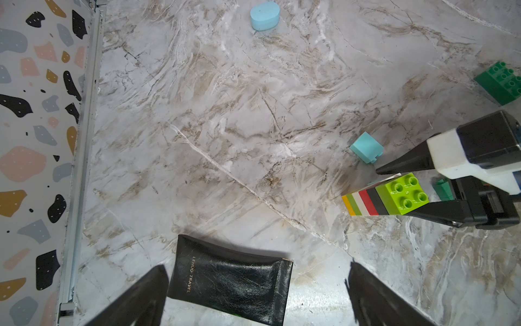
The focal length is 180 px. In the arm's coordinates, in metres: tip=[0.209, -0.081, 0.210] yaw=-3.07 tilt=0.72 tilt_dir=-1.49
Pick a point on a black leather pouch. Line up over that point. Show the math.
Black leather pouch: pixel (231, 285)
Where the gripper would land: (259, 237)
Offset right in the image ≈ -0.040 m
Offset up in the image ≈ -0.060 m
Image right, in the arm's axes = (cos(yaw), sin(yaw)) = (cos(-3.07), sin(-3.07)) = (-0.997, -0.072)
Image up, in the arm's axes = (-sin(yaw), cos(yaw)) = (0.072, -0.997)
Move = offset right * image right + offset up * image up = -0.040 * (-0.997, -0.072) + (-0.060) * (0.072, -0.997) = (0.036, 0.063) m
Goal = tip + move = (0.209, -0.081) + (0.036, 0.063) = (0.245, -0.018) m
Length of the move = sqrt(0.036^2 + 0.063^2) = 0.073 m
Lined up before the move (within 0.02 m)? 0.073 >= 0.02, so no
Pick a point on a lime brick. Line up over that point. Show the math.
Lime brick: pixel (403, 197)
Where the gripper would land: (259, 237)
Offset right in the image ≈ 0.148 m
Offset up in the image ≈ 0.046 m
Image right, in the arm's axes = (cos(yaw), sin(yaw)) = (cos(-3.07), sin(-3.07)) = (-0.997, -0.072)
Image up, in the arm's axes = (-sin(yaw), cos(yaw)) = (0.072, -0.997)
Move = offset right * image right + offset up * image up = 0.148 * (-0.997, -0.072) + 0.046 * (0.072, -0.997) = (-0.144, -0.057) m
Goal = tip + move = (0.209, -0.081) + (-0.144, -0.057) = (0.065, -0.138) m
Length of the move = sqrt((-0.144)^2 + (-0.057)^2) = 0.155 m
Lined up before the move (within 0.02 m)? 0.155 >= 0.02, so no
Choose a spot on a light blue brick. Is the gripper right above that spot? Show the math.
Light blue brick: pixel (367, 148)
Where the gripper would land: (259, 237)
Offset right in the image ≈ 0.183 m
Offset up in the image ≈ 0.134 m
Image right, in the arm's axes = (cos(yaw), sin(yaw)) = (cos(-3.07), sin(-3.07)) = (-0.997, -0.072)
Image up, in the arm's axes = (-sin(yaw), cos(yaw)) = (0.072, -0.997)
Move = offset right * image right + offset up * image up = 0.183 * (-0.997, -0.072) + 0.134 * (0.072, -0.997) = (-0.173, -0.147) m
Goal = tip + move = (0.209, -0.081) + (-0.173, -0.147) = (0.036, -0.228) m
Length of the move = sqrt((-0.173)^2 + (-0.147)^2) = 0.227 m
Lined up (within 0.02 m)? 0.227 >= 0.02, so no
